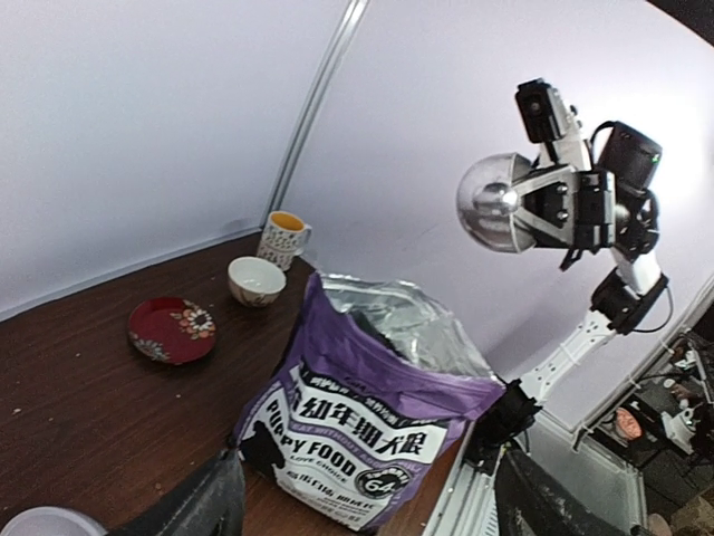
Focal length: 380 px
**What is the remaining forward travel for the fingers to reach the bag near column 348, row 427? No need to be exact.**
about 8 in

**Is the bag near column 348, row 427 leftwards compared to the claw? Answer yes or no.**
yes

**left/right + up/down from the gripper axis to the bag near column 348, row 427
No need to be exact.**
left 1 in, down 7 in

